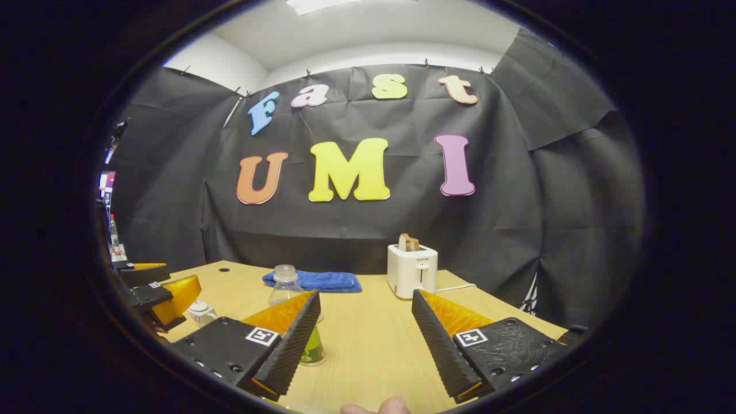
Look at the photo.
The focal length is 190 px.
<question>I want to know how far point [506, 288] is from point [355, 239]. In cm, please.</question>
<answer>76.0 cm.</answer>
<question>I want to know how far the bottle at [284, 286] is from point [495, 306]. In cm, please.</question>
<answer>50.4 cm.</answer>
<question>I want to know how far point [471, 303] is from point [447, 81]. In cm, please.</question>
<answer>129.3 cm.</answer>
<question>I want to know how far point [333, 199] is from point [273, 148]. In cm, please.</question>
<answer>51.4 cm.</answer>
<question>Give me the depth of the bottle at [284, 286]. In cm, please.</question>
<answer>20.1 cm.</answer>
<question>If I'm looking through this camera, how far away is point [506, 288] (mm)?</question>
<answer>606 mm.</answer>
